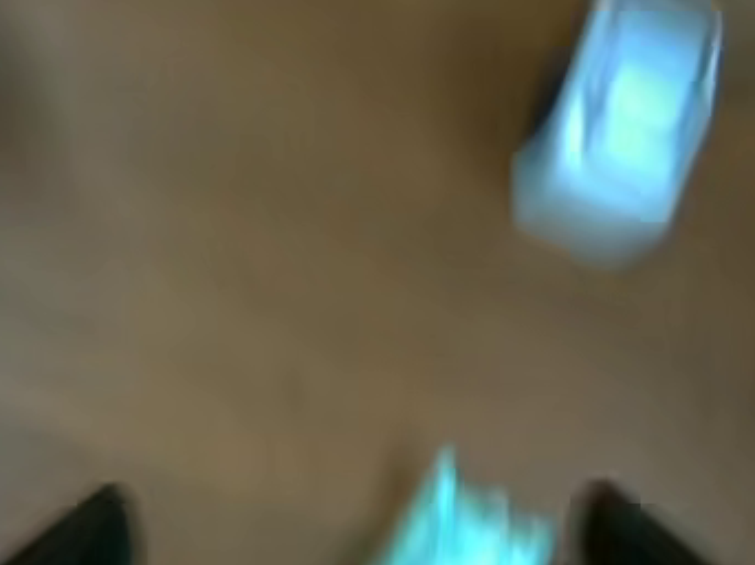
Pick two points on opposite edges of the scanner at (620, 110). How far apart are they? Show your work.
Actual size ≈ 10.0 cm
Edges: (556, 81), (700, 148)
Apparent size = √((700 - 556)² + (148 - 81)²) = 159 px
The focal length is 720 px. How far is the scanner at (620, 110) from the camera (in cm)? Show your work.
Depth = focal length · actual size / apparent size = 720 · 10.0 / 159 = 45.3 cm
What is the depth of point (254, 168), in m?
0.426
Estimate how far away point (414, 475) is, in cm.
41.6
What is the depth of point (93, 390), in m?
0.368
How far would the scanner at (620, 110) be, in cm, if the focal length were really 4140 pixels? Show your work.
Depth = focal length · actual size / apparent size = 4140 · 10.0 / 159 = 260.4 cm
